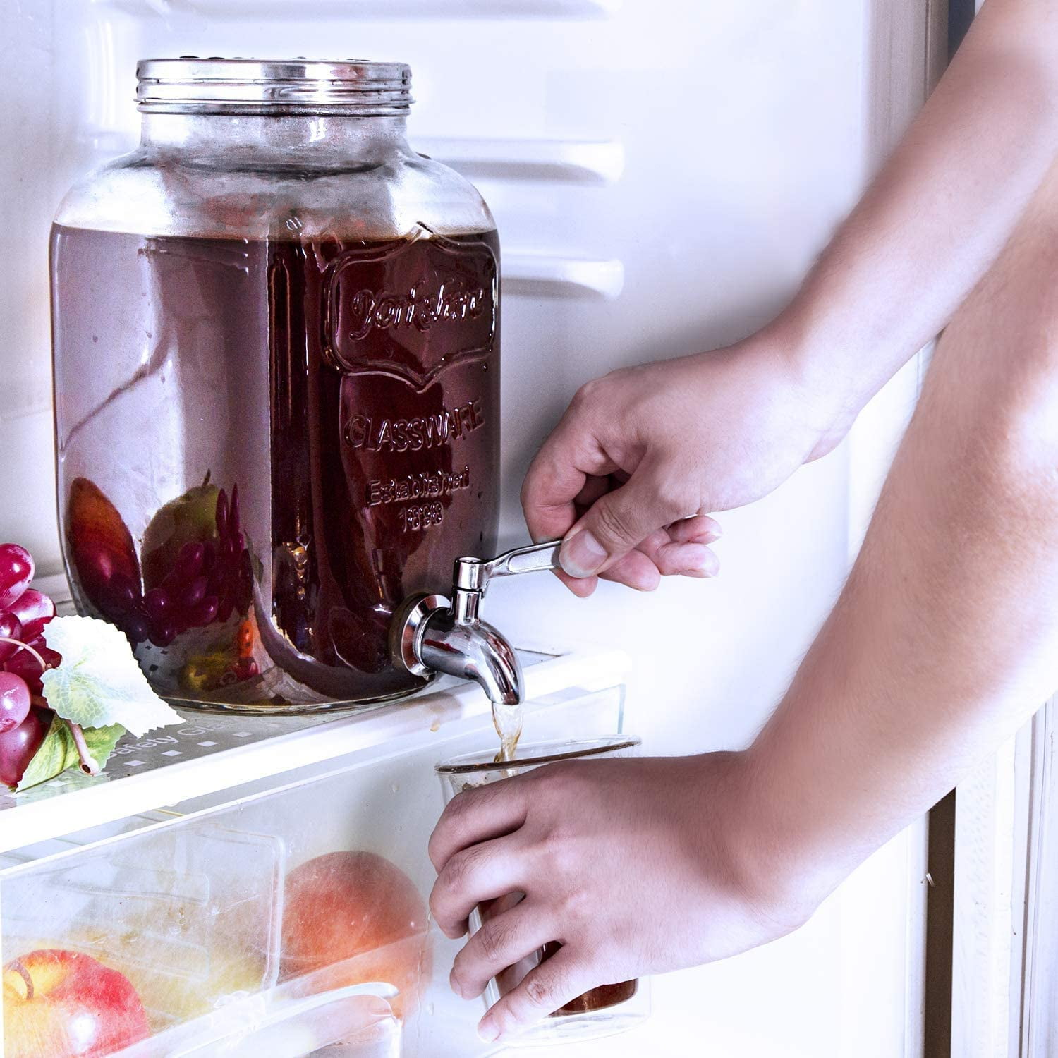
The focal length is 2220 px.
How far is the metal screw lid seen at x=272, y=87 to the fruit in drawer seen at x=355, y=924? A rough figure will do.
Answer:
I get 34 centimeters.
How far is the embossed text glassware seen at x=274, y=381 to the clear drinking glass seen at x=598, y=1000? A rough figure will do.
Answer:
I get 28 centimeters.
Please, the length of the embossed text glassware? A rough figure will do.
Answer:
close to 26 centimeters
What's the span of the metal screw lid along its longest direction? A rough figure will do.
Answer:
It comes to about 11 centimeters.
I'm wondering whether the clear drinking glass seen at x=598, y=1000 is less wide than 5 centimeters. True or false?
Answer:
False
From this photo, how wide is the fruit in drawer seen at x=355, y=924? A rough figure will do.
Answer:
Approximately 7 centimeters.
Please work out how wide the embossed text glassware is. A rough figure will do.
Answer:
Probably around 18 centimeters.
